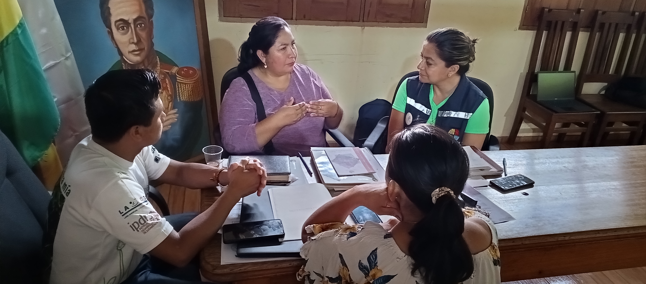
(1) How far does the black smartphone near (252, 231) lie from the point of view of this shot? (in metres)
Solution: 1.15 m from the camera.
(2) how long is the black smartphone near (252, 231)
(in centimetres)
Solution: Probably 15 cm.
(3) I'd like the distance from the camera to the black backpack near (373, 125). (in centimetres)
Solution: About 257 cm.
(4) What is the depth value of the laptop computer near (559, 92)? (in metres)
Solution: 2.81 m or so.
